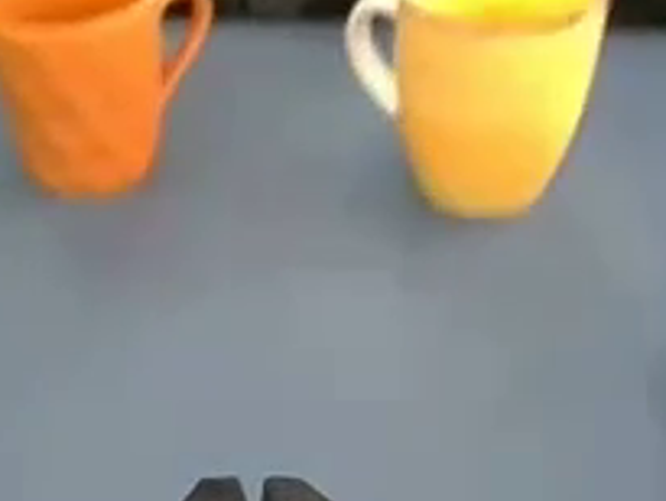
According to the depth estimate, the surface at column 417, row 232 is 0.515 meters from the camera.
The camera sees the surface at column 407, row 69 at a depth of 0.488 meters.
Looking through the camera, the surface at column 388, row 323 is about 0.463 meters away.
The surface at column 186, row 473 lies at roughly 0.394 meters from the camera.
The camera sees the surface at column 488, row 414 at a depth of 0.420 meters.
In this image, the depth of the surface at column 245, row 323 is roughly 0.463 meters.
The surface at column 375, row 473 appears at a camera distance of 0.396 meters.
